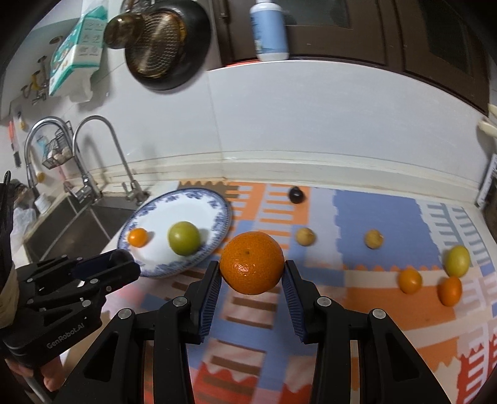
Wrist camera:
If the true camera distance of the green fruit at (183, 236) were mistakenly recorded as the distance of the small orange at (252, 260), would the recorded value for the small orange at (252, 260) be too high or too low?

Too high

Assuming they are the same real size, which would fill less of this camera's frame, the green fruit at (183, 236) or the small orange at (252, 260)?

The green fruit

